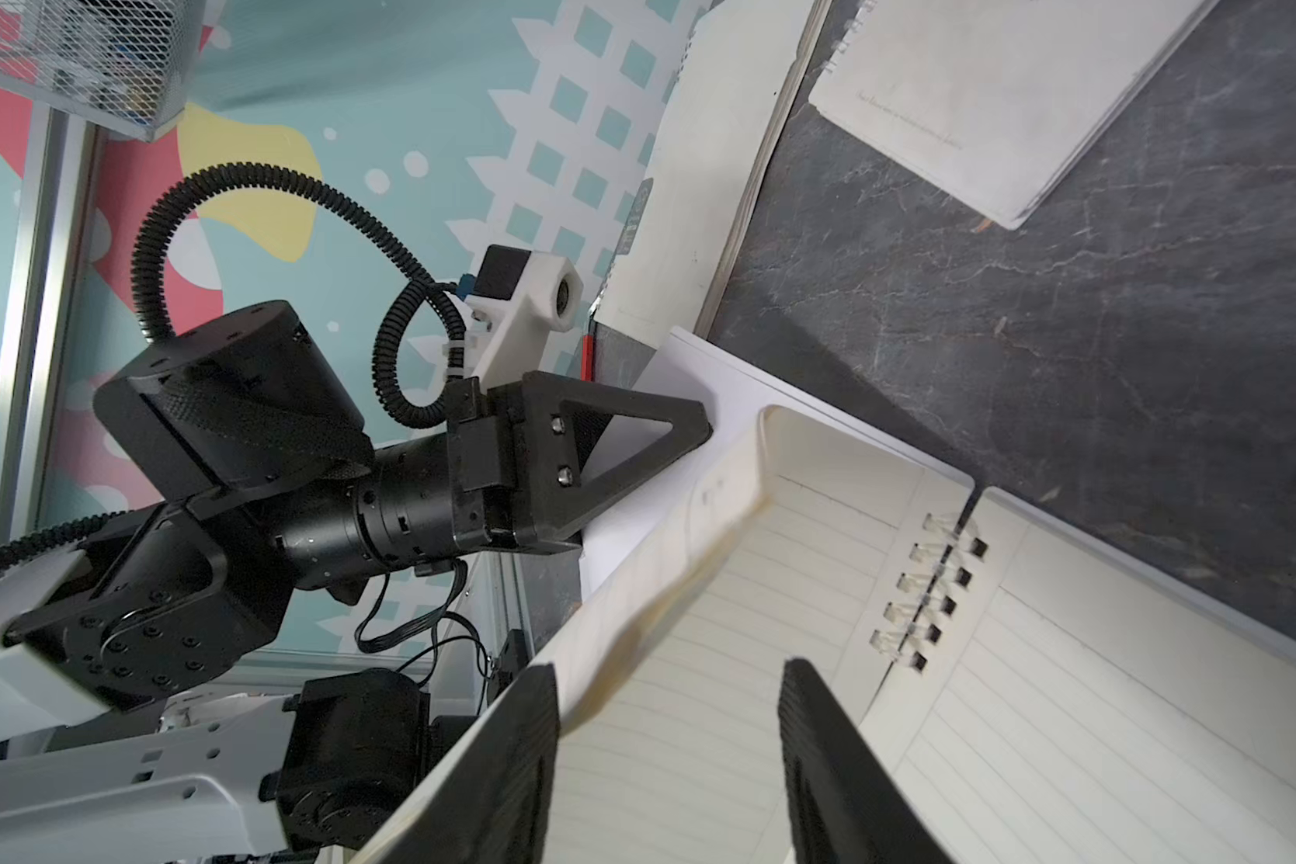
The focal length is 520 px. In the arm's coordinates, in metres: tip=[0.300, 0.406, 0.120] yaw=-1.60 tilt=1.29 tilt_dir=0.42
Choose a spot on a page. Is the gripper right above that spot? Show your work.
Page: at (1122, 740)
Spot straight below the gripper: (992, 739)
Offset right in the picture ≈ 0.030 m
Offset up in the picture ≈ -0.001 m
Picture right, in the arm's axes = (cos(yaw), sin(yaw)) = (cos(-1.60), sin(-1.60)) = (-0.029, -1.000)
Picture up, in the arm's axes = (-sin(yaw), cos(yaw)) = (1.000, -0.029)
Move = offset right × picture right + offset up × picture up = 0.030 × (-0.029, -1.000) + (-0.001) × (1.000, -0.029) = (-0.002, -0.030) m
Target = tip + move = (0.300, 0.406) + (-0.002, -0.030) = (0.298, 0.376) m
Distance to move = √((-0.002)² + (-0.030)²) = 0.030 m
Lined up (within 0.02 m)? 0.030 ≥ 0.02, so no
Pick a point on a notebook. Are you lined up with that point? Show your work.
Notebook: at (987, 64)
Spot straight below the gripper: (992, 739)
Offset right in the picture ≈ 0.075 m
Offset up in the picture ≈ 0.207 m
Picture right, in the arm's axes = (cos(yaw), sin(yaw)) = (cos(-1.60), sin(-1.60)) = (-0.029, -1.000)
Picture up, in the arm's axes = (-sin(yaw), cos(yaw)) = (1.000, -0.029)
Move = offset right × picture right + offset up × picture up = 0.075 × (-0.029, -1.000) + 0.207 × (1.000, -0.029) = (0.205, -0.081) m
Target = tip + move = (0.300, 0.406) + (0.205, -0.081) = (0.505, 0.325) m
Distance to move = √(0.205² + (-0.081)²) = 0.220 m
Lined up (within 0.02 m)? 0.220 ≥ 0.02, so no
